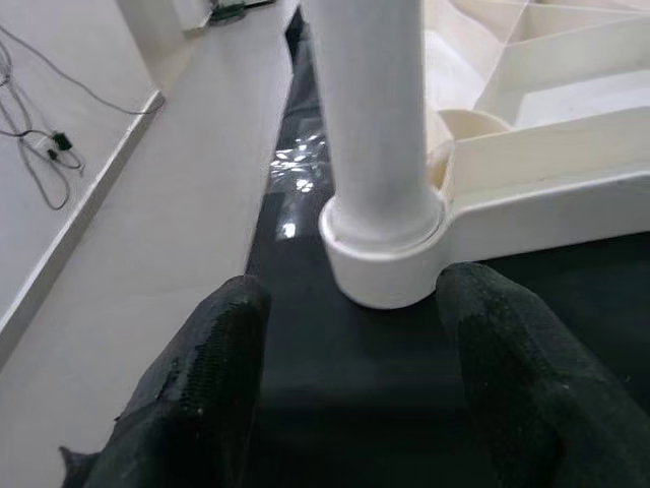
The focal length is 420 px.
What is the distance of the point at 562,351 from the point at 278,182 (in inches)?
9.91

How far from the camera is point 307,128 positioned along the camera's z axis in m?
0.342

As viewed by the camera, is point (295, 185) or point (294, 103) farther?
point (294, 103)

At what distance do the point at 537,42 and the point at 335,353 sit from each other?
28.4cm

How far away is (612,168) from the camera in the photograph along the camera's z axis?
0.200m

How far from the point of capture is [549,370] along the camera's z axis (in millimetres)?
60

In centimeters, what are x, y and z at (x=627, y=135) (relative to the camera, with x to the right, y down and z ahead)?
(13.8, -5.0, 19.4)

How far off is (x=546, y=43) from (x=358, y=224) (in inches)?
10.06

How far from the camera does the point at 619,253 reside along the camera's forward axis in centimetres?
19.2

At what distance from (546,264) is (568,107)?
160 millimetres

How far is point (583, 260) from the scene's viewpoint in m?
0.192

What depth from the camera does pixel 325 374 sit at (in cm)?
18.3

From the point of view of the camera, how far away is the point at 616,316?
170mm

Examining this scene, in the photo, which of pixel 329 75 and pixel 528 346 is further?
pixel 329 75

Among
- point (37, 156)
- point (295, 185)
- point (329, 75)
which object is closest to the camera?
point (329, 75)

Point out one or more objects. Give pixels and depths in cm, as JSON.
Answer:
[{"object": "socket", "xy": [391, 239], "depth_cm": 16.4}]

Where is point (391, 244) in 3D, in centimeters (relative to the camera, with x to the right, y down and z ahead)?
(2.4, 0.1, 16.5)

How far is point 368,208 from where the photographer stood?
157 mm
